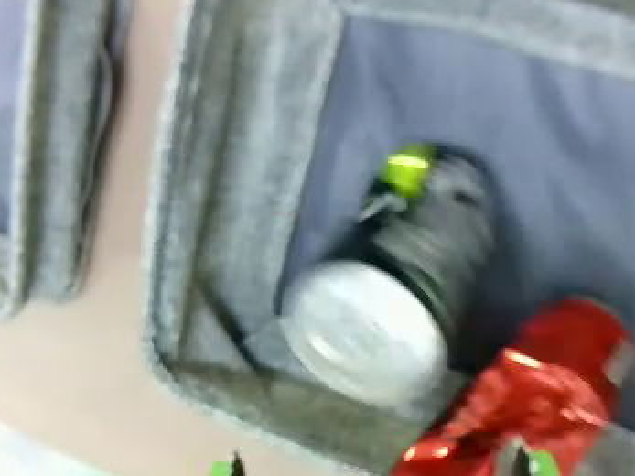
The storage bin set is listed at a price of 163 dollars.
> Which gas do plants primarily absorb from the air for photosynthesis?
Carbon dioxide
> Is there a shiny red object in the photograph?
Yes, there is.
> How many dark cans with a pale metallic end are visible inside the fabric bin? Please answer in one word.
One
> I want to know how far the surface at (255, 85) is from the camera. Report lengths in mm. No need to be exact.
Approximately 320 millimeters.
> which is nearer, the surface at (312, 432) or the dented red can at pixel (513, 420)
The dented red can at pixel (513, 420).
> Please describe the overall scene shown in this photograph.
A grey fabric bin with a smooth blue-grey base holds a dark can with a pale metallic end and a crumpled, shiny red object. Part of another grey fabric item is visible at the left, and both rest on a pale, pinkish-beige surface. The image is somewhat blurred, and small bright green spots appear along the bottom edge.
> The surface at (308, 182) or the dark can at pixel (394, 273), which one's closer?
The dark can at pixel (394, 273).
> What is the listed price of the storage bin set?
163 dollars
